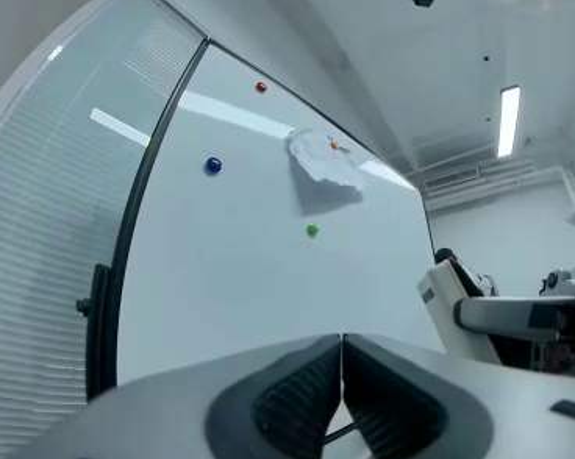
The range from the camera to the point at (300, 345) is 99 mm.
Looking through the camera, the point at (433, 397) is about 55 mm away.
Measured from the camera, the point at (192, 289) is 359 mm away.
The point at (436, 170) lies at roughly 3332 mm from the camera.
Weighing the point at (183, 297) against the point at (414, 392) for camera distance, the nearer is the point at (414, 392).
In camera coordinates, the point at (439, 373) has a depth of 65 mm.
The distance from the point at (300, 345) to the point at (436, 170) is 4181 mm.
